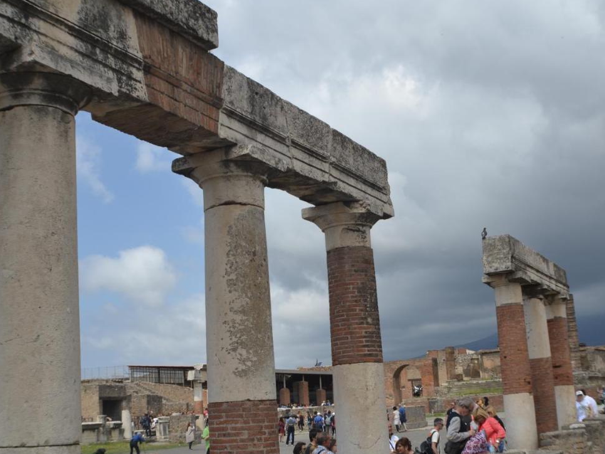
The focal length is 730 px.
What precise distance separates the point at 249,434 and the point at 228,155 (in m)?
3.05

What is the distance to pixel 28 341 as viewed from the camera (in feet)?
18.0

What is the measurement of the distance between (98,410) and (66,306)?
36.1 meters

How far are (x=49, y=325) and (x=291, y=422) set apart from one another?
23999 millimetres

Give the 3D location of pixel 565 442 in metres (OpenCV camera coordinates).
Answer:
(5.40, 4.42, 15.08)

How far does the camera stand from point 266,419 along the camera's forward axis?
26.4 feet

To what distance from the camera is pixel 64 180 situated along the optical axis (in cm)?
598

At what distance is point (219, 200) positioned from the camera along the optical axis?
331 inches

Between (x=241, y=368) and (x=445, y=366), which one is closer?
(x=241, y=368)

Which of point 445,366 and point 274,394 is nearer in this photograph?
point 274,394

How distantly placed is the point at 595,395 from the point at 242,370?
26.2 metres

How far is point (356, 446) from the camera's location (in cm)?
1019

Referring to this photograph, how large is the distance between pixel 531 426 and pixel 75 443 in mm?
12783

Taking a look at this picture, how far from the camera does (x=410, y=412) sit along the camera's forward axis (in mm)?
33926

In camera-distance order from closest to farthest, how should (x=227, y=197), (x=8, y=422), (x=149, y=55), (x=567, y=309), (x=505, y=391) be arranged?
1. (x=8, y=422)
2. (x=149, y=55)
3. (x=227, y=197)
4. (x=505, y=391)
5. (x=567, y=309)

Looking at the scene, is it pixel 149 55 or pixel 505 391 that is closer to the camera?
pixel 149 55

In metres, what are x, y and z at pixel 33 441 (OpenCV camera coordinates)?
(-1.95, 1.55, 5.36)

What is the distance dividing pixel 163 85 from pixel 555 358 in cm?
1668

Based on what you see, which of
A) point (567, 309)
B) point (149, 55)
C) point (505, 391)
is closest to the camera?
point (149, 55)

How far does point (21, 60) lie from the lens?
5.69 meters

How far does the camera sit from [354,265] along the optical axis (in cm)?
1082

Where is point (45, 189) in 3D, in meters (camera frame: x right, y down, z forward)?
(-2.02, -0.29, 5.79)

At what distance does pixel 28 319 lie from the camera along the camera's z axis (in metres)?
5.51
